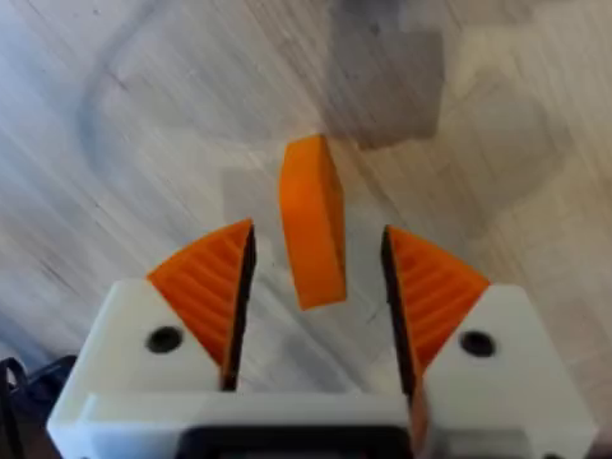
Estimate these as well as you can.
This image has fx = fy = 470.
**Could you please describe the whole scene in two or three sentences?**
An orange block lies on a pale, shiny surface with a wood-like grain, with shadows and reflections around it. Two white gripper jaws with ribbed orange fingers and dark inner edges reach in from the bottom, one on either side of the block. Something dark and cable-like is partly visible at the lower left.

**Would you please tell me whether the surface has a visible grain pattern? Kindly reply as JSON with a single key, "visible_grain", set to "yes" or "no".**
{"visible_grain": "yes"}

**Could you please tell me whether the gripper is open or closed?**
The gripper is open.

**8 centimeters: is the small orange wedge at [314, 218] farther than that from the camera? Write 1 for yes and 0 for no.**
1

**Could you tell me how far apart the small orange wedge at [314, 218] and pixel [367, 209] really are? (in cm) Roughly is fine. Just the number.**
8

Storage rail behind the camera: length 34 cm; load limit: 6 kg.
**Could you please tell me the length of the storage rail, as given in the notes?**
The storage rail is 34 cm long.

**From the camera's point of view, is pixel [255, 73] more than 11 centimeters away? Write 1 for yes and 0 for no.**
1

